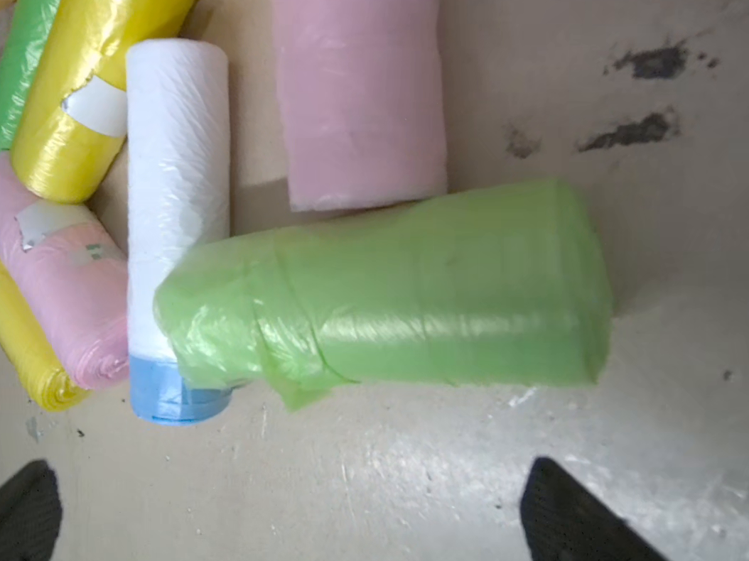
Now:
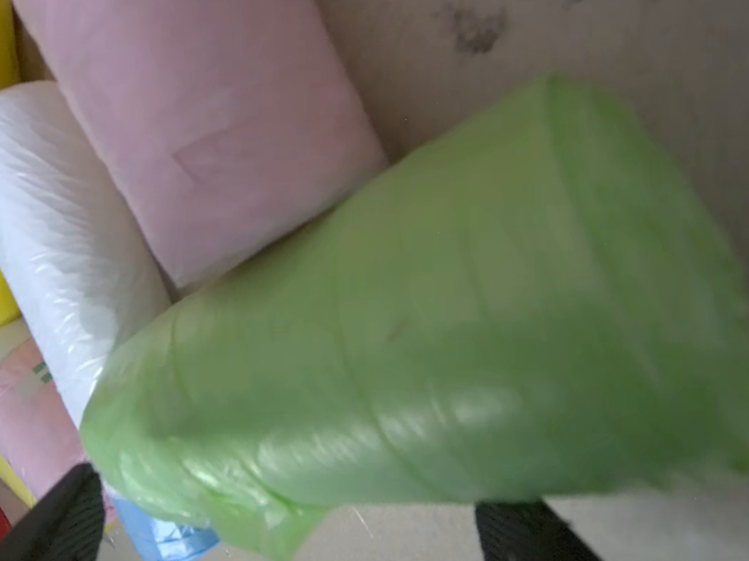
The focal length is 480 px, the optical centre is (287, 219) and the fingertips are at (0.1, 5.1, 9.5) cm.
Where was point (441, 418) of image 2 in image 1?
[462, 326]
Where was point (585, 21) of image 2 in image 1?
[578, 164]
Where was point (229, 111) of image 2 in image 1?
[389, 125]
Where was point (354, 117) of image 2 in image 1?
[443, 160]
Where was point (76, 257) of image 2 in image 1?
[195, 172]
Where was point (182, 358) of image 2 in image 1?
[287, 257]
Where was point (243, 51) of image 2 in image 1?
[409, 98]
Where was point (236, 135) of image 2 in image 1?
[386, 139]
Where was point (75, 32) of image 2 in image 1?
[320, 45]
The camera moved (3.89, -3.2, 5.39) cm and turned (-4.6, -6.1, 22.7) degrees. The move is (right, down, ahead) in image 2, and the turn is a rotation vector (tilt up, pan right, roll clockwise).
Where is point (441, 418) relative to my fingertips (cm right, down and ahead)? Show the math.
Match in image 1: (462, 326)
Lens distortion: small
With the camera's turn undone = (462, 326) rotated by (4.6, 6.1, -22.7) degrees = (541, 203)
Disparity in y = 203 - 418 = -215 px
Pixels from centre = 203 - 219 = -16 px
Depth = (focal length * move down - pixels from centre * move ahead) / disparity = (480 * (-3.2) - (-16) * 5.39) / (-215) = (-1536 - (-86.24)) / (-215) = -1449.76 / (-215) = 6.7 cm
Right of the camera ~ 2.2 cm
Down from the camera ~ 2.6 cm
From the fingertips = (right, down, depth) - fingertips = (2.2, 2.6, 6.7) - (0.1, 5.1, 9.5) = (2.1, -2.5, -2.8) cm
Would the fingertips close on that exact spot? no
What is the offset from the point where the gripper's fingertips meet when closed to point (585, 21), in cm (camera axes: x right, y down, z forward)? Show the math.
Match in image 1: (578, 164)
Lens distortion: small, but non-square pixels can throw off triangulation
Estimated depth ~ 7.8 cm
Right of the camera ~ 4.9 cm
Down from the camera ~ -3.0 cm
From the fingertips = (right, down, depth) - fingertips = (4.9, -3.0, 7.8) - (0.1, 5.1, 9.5) = (4.8, -8.1, -1.7) cm
Would the fingertips close on that exact spot? no
